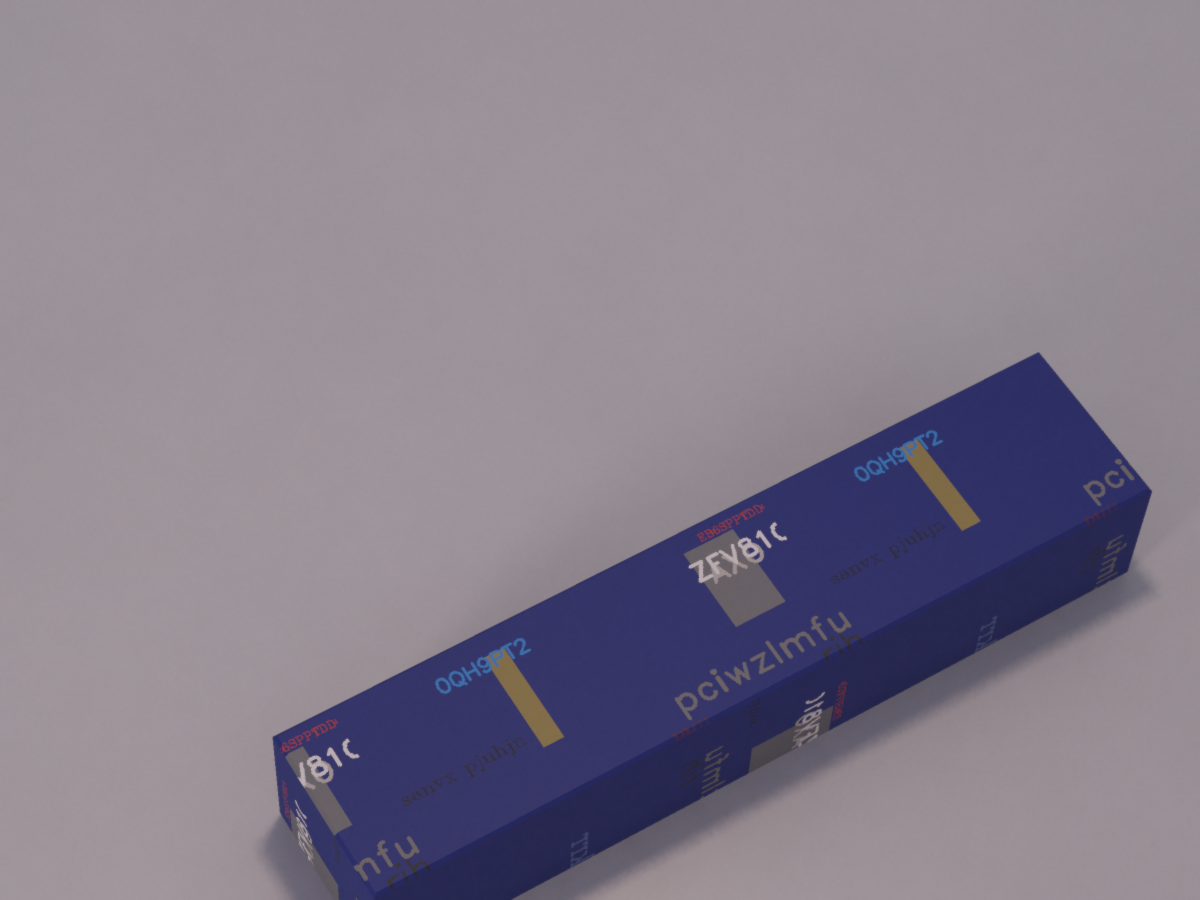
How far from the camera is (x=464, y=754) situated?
27.78 inches

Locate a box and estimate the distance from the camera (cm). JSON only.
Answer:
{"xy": [713, 649], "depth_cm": 72.1}

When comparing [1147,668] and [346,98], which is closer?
[1147,668]

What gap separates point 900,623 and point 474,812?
0.101 meters

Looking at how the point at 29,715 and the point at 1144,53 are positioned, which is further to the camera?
the point at 1144,53

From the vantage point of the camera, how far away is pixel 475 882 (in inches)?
27.90

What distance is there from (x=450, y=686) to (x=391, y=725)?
15 millimetres

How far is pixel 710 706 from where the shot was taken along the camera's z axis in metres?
0.714

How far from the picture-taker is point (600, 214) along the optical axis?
828 mm

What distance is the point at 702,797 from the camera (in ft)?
2.429

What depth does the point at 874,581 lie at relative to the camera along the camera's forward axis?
73.2 cm

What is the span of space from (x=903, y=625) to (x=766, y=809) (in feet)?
0.166

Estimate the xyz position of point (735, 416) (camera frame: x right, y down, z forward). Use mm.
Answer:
(31, -8, 796)

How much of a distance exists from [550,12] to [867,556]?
19.6 cm

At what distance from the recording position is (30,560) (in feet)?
2.523

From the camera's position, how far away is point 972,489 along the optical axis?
0.745 metres

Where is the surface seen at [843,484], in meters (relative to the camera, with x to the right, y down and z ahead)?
(0.053, 0.007, 0.745)

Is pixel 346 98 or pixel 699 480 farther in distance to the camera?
pixel 346 98
